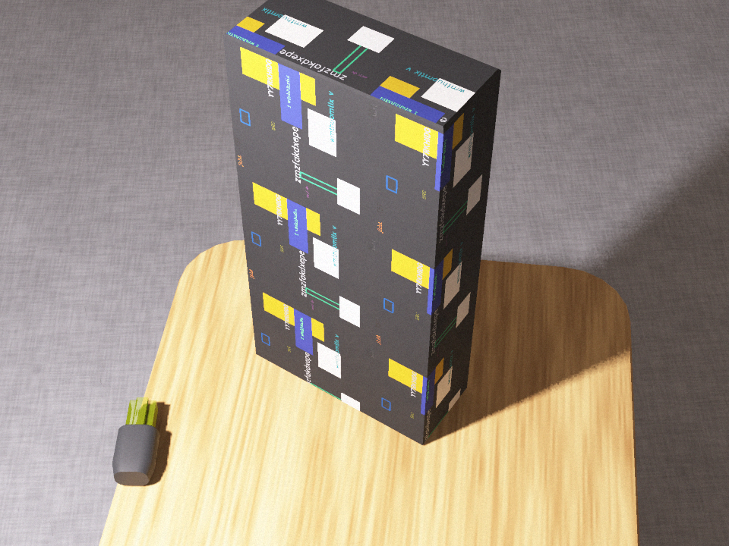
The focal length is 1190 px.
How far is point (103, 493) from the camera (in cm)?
74.2
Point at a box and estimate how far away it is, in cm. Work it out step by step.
Pixel: (361, 204)
Edges: (240, 208), (483, 234)
Span in the image = sqrt((483 - 240)^2 + (234 - 208)^2) = 244 px
Physical span: about 9.8 cm
Distance = focal length * physical span / span in the image = 1190 * 9.8 / 244 = 47.8 cm
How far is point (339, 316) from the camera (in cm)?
49.2
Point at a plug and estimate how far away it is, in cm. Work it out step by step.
Pixel: (137, 444)
Edges: (130, 484), (144, 397)
Span in the image = sqrt((144 - 130)^2 + (484 - 397)^2) = 88 px
Physical span: about 4.0 cm
Distance = focal length * physical span / span in the image = 1190 * 4.0 / 88 = 54.1 cm
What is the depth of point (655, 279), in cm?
86.4
